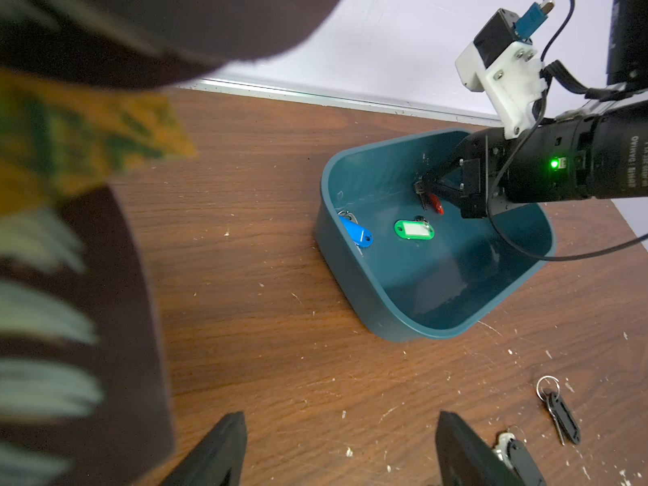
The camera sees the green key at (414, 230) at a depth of 306 millimetres.
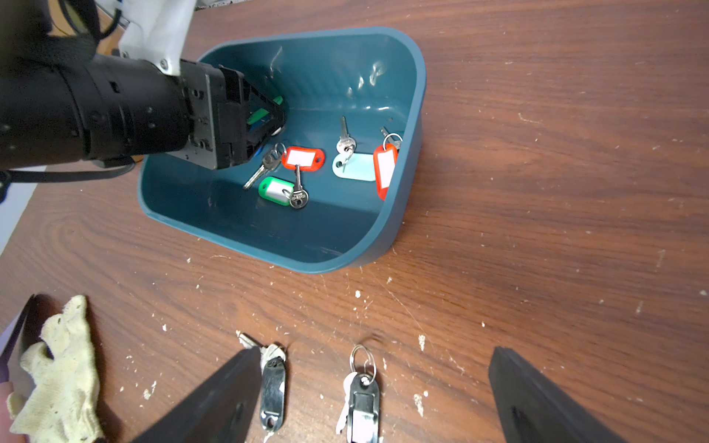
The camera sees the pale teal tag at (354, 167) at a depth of 232 millimetres.
